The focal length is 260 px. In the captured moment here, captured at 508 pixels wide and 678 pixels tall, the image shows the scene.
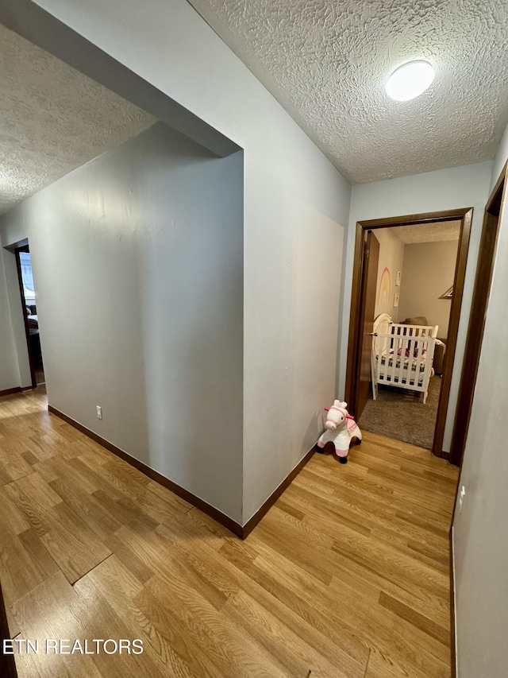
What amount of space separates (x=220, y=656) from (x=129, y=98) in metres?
2.15

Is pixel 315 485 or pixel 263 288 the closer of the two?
pixel 263 288

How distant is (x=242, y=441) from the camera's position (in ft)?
4.74

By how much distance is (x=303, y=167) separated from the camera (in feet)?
5.48

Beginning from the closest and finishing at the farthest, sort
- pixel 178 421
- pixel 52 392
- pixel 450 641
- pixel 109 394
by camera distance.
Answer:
1. pixel 450 641
2. pixel 178 421
3. pixel 109 394
4. pixel 52 392

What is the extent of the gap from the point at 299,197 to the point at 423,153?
0.99 metres

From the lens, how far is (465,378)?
2.08 meters

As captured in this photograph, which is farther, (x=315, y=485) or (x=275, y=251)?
(x=315, y=485)

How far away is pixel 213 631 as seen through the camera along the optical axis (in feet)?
3.66

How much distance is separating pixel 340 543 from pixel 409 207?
2.53 metres

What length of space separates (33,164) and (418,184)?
304 cm

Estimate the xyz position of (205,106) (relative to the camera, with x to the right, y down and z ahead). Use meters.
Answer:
(-0.19, -0.92, 1.03)

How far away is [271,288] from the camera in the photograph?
152 centimetres

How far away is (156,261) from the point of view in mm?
1639

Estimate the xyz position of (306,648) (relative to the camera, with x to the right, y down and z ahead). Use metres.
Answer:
(0.22, 1.27, 1.07)

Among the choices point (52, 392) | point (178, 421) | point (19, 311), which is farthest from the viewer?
point (19, 311)

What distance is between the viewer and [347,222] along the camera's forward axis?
2.44 meters

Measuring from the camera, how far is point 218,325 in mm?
1429

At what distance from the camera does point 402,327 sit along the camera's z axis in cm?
377

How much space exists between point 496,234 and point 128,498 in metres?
3.17

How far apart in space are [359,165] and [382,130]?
471 mm

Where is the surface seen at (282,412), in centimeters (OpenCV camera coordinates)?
(19, 51, 180)

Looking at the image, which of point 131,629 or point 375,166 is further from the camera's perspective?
point 375,166
